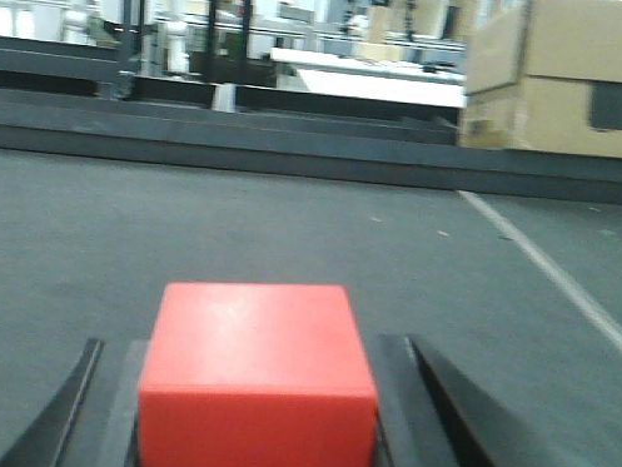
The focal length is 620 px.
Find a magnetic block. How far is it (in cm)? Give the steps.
Position in the image: (257, 398)
Endpoints: (139, 406), (376, 406)
Apparent size = 376 - 139 = 237 px
Physical size ≈ 3.7 cm
Depth = focal length · physical size / apparent size = 620 · 3.7 / 237 = 9.7 cm
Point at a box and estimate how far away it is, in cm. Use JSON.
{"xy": [566, 74], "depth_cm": 99.0}
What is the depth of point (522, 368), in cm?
57.5
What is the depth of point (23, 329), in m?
0.557
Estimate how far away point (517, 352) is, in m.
0.600
